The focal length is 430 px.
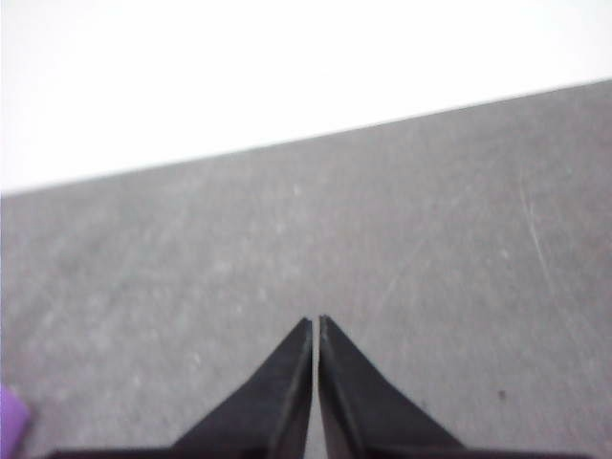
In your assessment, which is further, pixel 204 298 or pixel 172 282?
pixel 172 282

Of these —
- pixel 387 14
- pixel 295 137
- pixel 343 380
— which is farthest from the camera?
pixel 295 137

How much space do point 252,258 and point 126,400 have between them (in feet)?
0.623

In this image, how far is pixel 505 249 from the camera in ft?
1.367

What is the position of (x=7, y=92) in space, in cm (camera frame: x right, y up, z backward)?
(-52.1, 23.1, -73.4)

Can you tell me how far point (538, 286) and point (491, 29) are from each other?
464mm

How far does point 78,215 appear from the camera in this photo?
0.687 m

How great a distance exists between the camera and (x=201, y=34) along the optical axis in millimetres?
678

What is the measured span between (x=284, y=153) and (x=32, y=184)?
500 millimetres

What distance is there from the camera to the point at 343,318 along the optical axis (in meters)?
0.384

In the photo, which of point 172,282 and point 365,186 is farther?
point 365,186

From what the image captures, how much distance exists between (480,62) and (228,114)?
420 mm

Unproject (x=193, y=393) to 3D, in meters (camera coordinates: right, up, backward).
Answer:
(-0.097, -0.134, -0.351)

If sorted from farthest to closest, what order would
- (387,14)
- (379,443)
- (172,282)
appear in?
(387,14), (172,282), (379,443)

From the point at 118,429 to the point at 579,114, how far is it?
678 millimetres

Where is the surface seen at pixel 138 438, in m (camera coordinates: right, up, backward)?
(-0.133, -0.158, -0.327)

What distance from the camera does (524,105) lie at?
0.680 meters

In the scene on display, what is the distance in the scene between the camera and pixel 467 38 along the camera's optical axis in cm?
67.0

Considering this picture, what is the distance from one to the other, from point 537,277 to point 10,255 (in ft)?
2.218

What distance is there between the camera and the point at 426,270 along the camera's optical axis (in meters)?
0.415

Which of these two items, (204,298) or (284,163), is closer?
(204,298)

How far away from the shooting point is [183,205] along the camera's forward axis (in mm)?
641

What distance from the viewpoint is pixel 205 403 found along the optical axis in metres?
0.342
